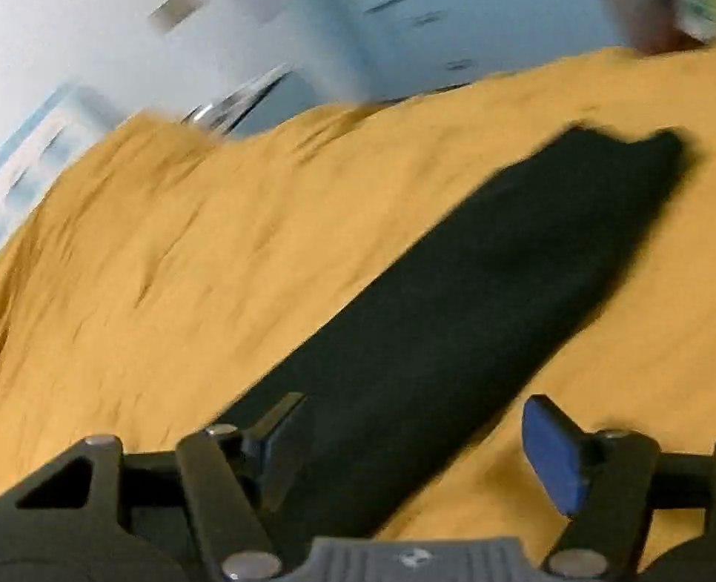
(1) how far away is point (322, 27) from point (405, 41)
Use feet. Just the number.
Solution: 1.2
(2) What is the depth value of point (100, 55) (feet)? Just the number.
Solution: 5.3
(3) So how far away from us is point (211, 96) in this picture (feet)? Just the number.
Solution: 6.1
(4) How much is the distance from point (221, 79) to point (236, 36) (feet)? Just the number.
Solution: 0.6
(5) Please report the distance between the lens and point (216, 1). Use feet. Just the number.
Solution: 5.9
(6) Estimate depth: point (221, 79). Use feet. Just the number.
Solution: 6.1
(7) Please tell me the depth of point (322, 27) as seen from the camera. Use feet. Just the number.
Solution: 6.1
